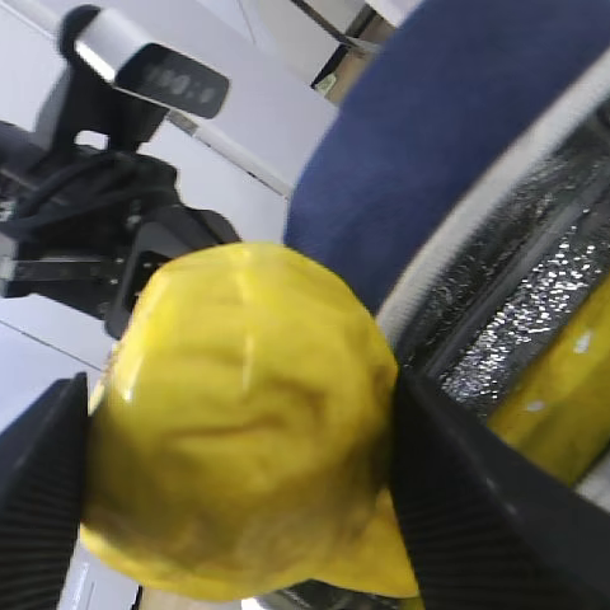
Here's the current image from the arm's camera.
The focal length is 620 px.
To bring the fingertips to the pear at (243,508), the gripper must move 0 millimetres right, 2 millimetres down and 23 millimetres back.
